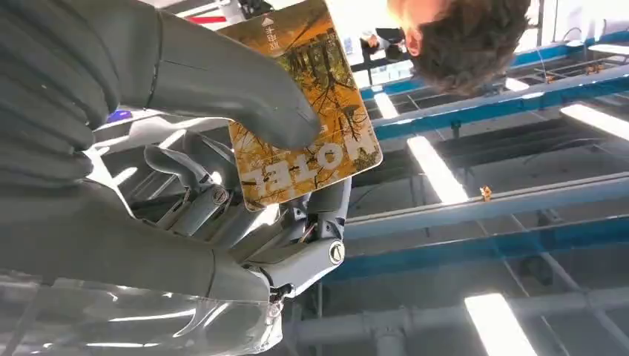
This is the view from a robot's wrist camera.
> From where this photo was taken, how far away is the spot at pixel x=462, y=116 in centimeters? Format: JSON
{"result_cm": 382}
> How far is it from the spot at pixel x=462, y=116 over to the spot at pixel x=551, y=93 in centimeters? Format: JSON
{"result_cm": 88}
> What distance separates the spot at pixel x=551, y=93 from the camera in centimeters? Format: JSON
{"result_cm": 331}
